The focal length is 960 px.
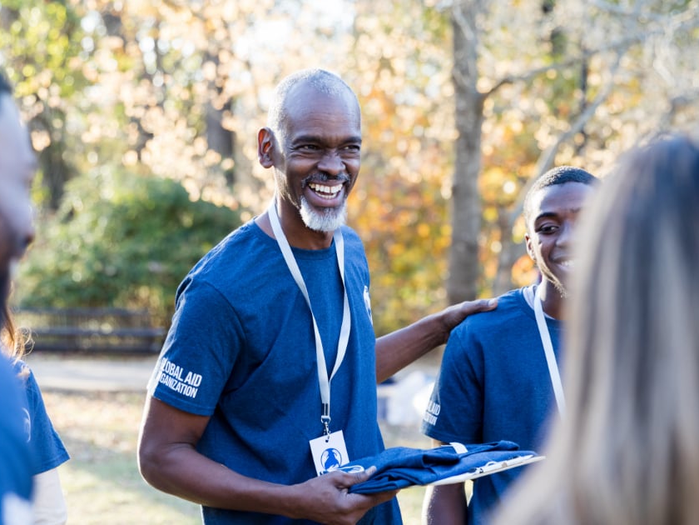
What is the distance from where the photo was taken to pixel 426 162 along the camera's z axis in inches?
611

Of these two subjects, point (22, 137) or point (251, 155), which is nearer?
point (22, 137)

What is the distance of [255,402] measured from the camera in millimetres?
3122

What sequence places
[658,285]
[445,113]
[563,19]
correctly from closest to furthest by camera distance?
[658,285] < [563,19] < [445,113]

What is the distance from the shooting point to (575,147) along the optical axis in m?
14.9

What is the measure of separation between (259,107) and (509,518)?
14264mm

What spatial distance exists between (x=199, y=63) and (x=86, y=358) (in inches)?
265

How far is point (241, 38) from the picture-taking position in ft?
49.0

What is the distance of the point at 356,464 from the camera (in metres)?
3.01

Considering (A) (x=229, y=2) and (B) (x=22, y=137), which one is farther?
(A) (x=229, y=2)

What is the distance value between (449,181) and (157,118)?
495 centimetres

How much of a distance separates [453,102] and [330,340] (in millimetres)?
11626

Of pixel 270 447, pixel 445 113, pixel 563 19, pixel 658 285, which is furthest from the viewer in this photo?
pixel 445 113

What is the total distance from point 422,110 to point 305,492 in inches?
505

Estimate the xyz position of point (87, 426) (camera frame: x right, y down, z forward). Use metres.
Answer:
(-3.02, 1.89, 11.24)

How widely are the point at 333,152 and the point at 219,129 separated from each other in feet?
53.2

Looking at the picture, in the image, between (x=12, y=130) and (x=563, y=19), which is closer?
(x=12, y=130)

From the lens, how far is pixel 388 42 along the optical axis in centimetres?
1465

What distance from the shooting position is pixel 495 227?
55.1 feet

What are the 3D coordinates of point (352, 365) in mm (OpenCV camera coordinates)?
(11, 358, 3341)

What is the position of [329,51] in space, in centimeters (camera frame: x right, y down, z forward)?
(-31, -320, 1459)

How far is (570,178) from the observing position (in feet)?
11.3

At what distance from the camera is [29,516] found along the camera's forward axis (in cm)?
149
